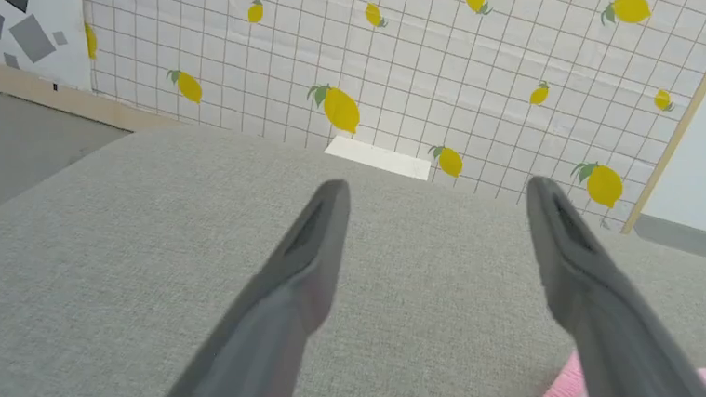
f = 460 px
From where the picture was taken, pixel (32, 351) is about 10.1 in away.
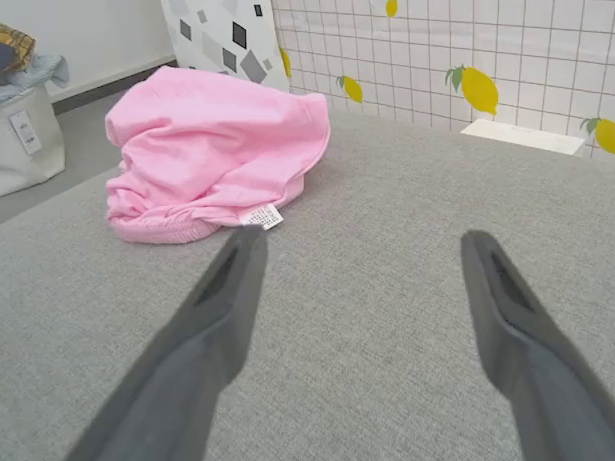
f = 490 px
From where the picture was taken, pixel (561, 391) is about 2.8 in away.
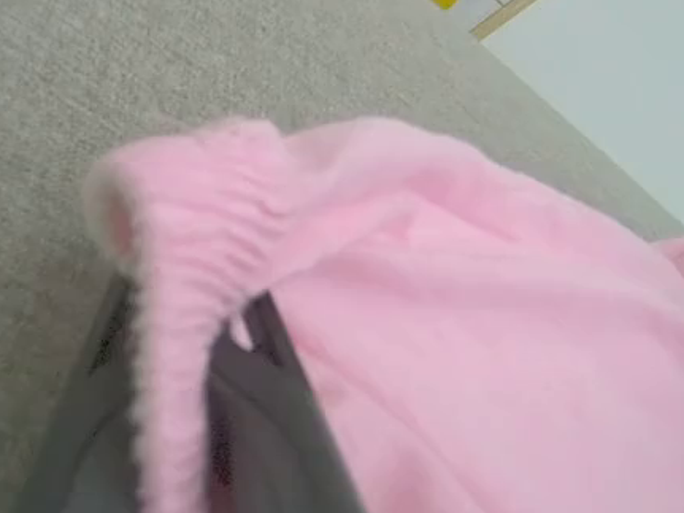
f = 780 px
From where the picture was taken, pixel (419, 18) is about 11.2 in away.
